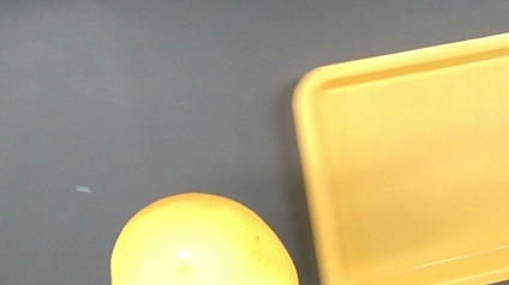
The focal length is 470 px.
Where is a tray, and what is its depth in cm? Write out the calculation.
Position in the image: (455, 159)
Edge pixels: (440, 45), (483, 284)
Size in pixels = √((483 − 440)² + (284 − 45)²) = 243 px
True size ≈ 26.3 cm
Distance = focal length × true size / size in pixels = 470 × 26.3 / 243 = 50.9 cm
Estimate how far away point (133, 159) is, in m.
0.477
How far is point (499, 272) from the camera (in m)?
0.508
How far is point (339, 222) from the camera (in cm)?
50.2
